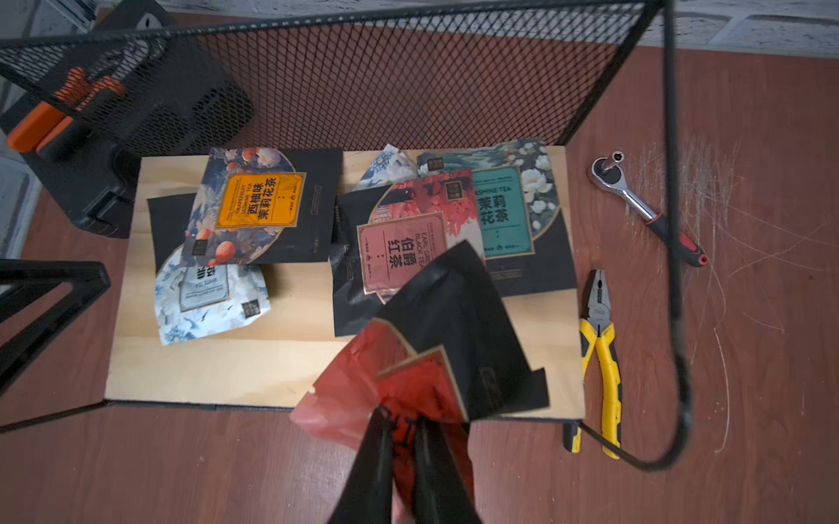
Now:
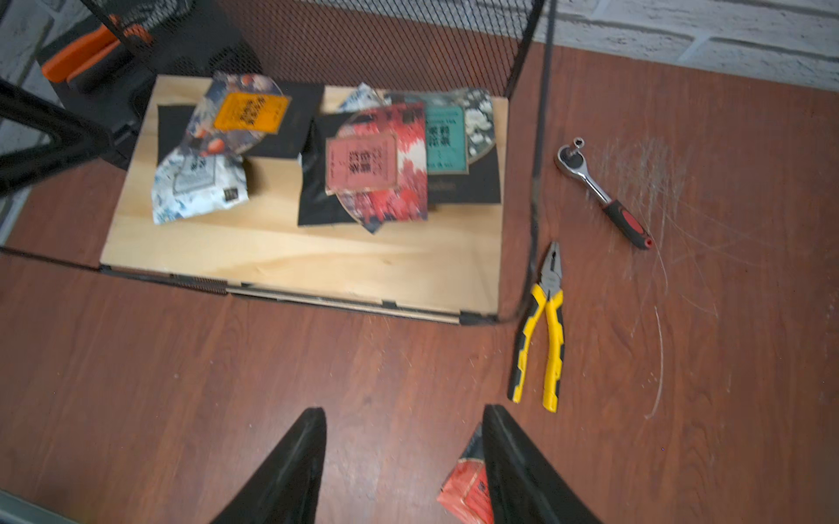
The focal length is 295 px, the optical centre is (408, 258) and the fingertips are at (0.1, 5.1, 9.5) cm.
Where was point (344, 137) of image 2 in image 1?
[379, 222]
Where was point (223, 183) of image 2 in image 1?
[240, 296]
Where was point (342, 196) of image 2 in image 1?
[384, 295]
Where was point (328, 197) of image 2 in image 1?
[367, 297]
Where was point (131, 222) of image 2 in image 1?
[135, 344]
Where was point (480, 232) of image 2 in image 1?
[552, 317]
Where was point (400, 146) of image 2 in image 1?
[448, 228]
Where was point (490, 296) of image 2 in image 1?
[577, 401]
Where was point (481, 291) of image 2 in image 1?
[565, 397]
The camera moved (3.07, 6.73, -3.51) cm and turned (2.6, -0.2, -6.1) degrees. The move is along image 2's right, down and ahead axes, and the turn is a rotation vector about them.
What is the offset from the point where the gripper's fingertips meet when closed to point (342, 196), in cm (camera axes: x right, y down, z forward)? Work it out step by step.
In image 1: (384, 295)
Lens distortion: small
Without the rotation = (384, 295) rotated by (-2.6, 0.2, 6.1) degrees = (380, 306)
Shift in y = 306 - 196 = 110 px
Pixels from centre = 306 - 258 = 48 px
Depth = (focal length * move down - pixels from centre * move ahead) / shift = (295 * 6.73 - 48 * (-3.51)) / 110 = (1985.35 - (-168.48)) / 110 = 2153.83 / 110 = 19.6 cm
Right of the camera: about -4.4 cm
Down from the camera: about -3.9 cm
From the fingertips = (right, down, depth) - fingertips = (-4.4, -3.9, 19.6) - (0.1, 5.1, 9.5) = (-4.5, -9.0, 10.1) cm
Between the fingers? no
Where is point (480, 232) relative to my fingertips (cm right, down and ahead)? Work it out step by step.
In image 1: (552, 317)
Lens distortion: small
Without the rotation = (552, 317) rotated by (-2.6, 0.2, 6.1) degrees = (547, 346)
Shift in y = 346 - 232 = 114 px
Pixels from centre = 346 - 258 = 88 px
Depth = (focal length * move down - pixels from centre * move ahead) / shift = (295 * 6.73 - 88 * (-3.51)) / 114 = (1985.35 - (-308.88)) / 114 = 2294.23 / 114 = 20.1 cm
Right of the camera = (x - centre x) * depth / focal length = (480 - 408) * 20.1 / 295 = 4.9 cm
Down from the camera = (y - centre y) * depth / focal length = (232 - 258) * 20.1 / 295 = -1.8 cm
From the fingertips = (right, down, depth) - fingertips = (4.9, -1.8, 20.1) - (0.1, 5.1, 9.5) = (4.8, -6.9, 10.6) cm
Between the fingers? no
